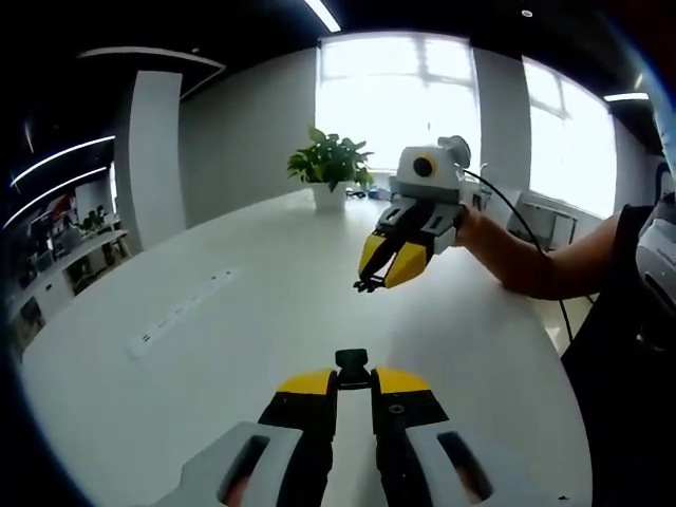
Distance of the white table at (x=210, y=317) from the lens, in inches?
11.9 inches
What distance separates the buckle at (x=352, y=363) from the camera, in inches?
5.0 inches
Estimate depth: pixel (x=484, y=117). Measure in inches.
61.5 inches
What's the distance to pixel (x=311, y=115) from the camera position, in inches?
77.6 inches
Give me the depth of pixel (x=354, y=181). Measure in inches.
36.3 inches
What's the z-distance of pixel (x=255, y=186) from the camera, in inches?
95.4 inches
Where along the depth axis is pixel (x=417, y=364), counting from the camera, in inches?
9.0 inches
